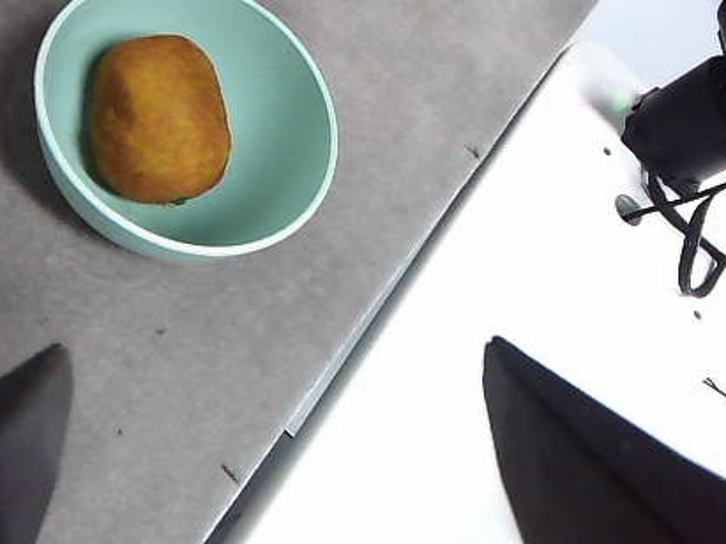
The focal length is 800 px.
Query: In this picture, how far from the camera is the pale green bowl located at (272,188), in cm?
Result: roughly 33.8 centimetres
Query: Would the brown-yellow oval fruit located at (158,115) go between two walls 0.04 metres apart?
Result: no
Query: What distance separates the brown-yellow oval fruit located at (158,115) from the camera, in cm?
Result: roughly 30.5 centimetres
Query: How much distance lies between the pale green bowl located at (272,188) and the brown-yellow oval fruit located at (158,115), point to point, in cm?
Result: roughly 6.1 centimetres
